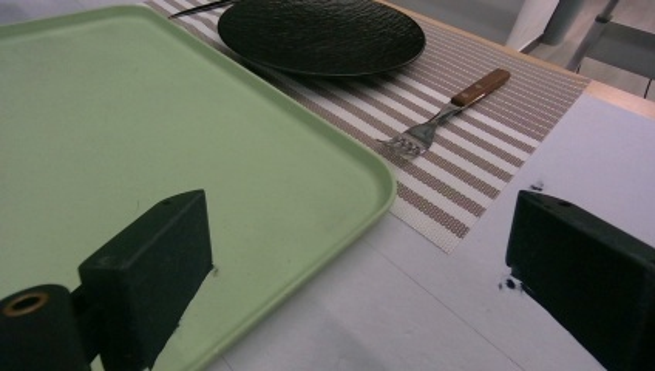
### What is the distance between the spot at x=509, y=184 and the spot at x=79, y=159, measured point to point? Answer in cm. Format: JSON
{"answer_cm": 29.0}

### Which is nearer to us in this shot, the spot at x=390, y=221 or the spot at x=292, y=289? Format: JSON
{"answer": "spot at x=292, y=289"}

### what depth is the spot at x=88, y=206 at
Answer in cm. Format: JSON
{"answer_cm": 19.3}

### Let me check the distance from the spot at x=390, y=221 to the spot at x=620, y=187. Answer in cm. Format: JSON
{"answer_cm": 18.2}

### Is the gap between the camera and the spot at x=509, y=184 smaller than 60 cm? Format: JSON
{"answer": true}

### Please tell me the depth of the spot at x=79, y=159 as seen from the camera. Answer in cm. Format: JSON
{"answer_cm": 21.7}

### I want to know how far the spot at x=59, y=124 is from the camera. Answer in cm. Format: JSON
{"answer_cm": 24.0}

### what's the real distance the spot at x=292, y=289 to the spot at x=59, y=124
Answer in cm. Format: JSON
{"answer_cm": 21.6}

